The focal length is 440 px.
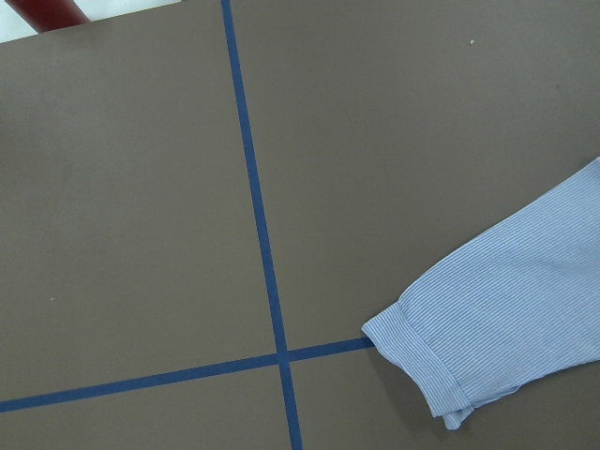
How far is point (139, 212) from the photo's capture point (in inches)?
17.45

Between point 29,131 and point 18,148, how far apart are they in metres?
0.022

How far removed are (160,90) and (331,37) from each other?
192 mm

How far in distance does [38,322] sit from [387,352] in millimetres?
337

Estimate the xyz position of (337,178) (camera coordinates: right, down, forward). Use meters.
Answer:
(0.038, -0.049, 0.436)

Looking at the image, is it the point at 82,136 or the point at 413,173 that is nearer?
the point at 413,173

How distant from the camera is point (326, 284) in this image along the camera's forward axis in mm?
415

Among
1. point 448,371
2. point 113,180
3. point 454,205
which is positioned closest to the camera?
point 448,371

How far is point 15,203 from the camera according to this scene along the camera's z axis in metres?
0.455

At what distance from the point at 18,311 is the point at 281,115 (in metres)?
0.329

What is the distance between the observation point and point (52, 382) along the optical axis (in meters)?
0.415

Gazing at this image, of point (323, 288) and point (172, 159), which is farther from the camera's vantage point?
point (172, 159)

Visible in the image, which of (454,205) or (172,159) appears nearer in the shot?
(454,205)

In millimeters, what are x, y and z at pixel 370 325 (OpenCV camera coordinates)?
(64, 89, 397)

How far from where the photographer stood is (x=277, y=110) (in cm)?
45.5

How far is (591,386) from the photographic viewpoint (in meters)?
0.381

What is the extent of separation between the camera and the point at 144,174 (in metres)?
0.451

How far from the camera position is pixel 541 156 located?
0.425m

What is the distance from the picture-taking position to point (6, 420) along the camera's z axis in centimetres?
41.1

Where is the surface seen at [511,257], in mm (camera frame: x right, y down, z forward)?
(195, 27, 403)

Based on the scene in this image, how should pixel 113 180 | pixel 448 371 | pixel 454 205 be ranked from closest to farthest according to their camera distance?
pixel 448 371 < pixel 454 205 < pixel 113 180

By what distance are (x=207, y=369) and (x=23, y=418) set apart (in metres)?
0.182

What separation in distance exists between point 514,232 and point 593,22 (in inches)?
9.63
